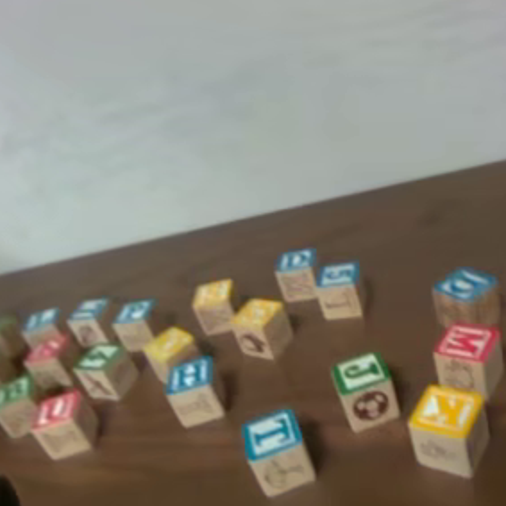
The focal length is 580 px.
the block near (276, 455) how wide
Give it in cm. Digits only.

3.0

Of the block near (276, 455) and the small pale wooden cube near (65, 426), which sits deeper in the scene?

small pale wooden cube

